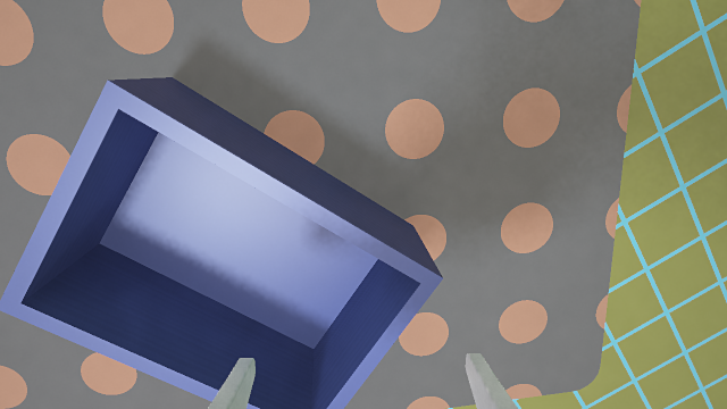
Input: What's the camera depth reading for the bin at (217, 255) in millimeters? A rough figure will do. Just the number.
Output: 212
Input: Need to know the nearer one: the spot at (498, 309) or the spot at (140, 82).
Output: spot at (140, 82)
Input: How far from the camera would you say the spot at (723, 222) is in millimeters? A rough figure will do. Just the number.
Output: 236
